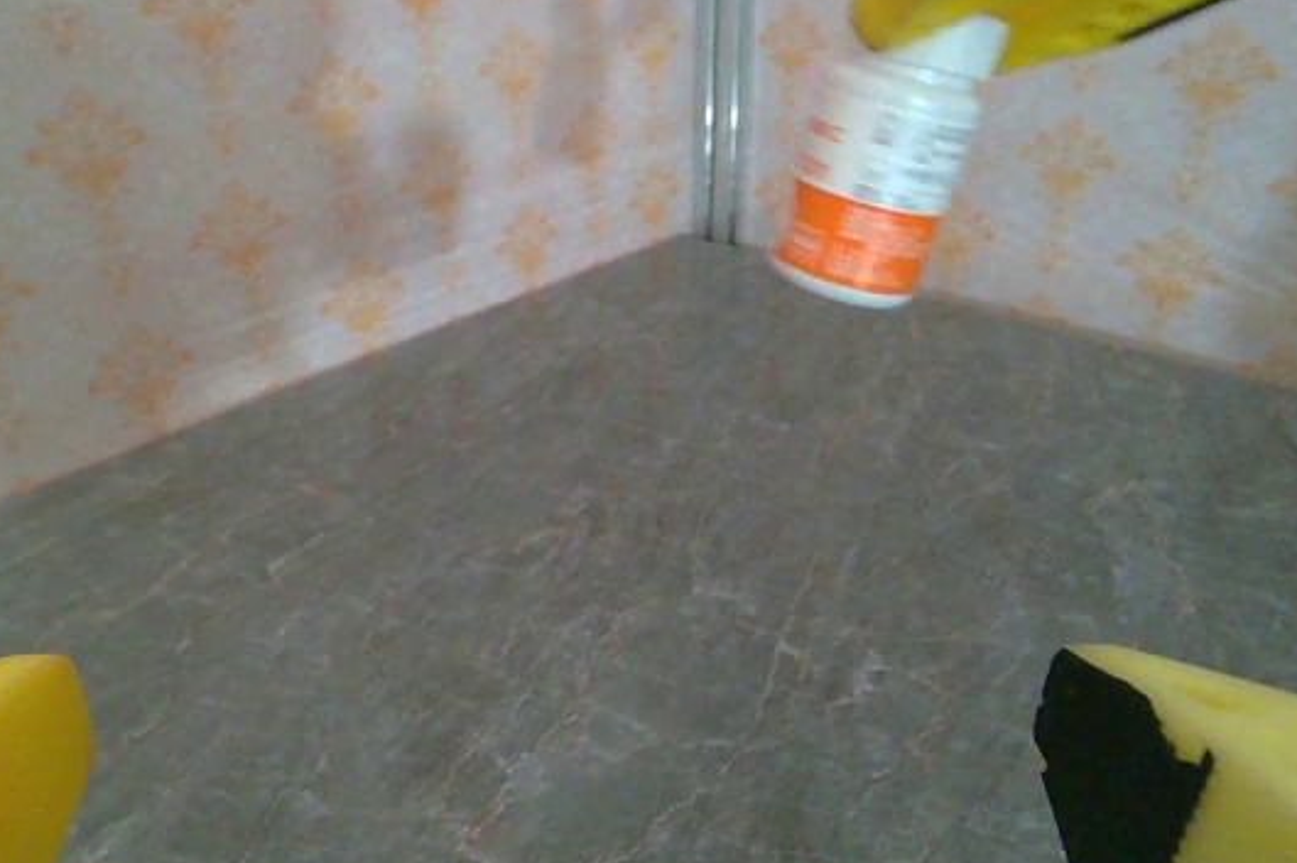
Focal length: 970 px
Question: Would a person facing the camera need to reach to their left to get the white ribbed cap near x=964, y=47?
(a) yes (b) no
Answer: a

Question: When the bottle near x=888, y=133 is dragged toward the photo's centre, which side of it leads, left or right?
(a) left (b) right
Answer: a

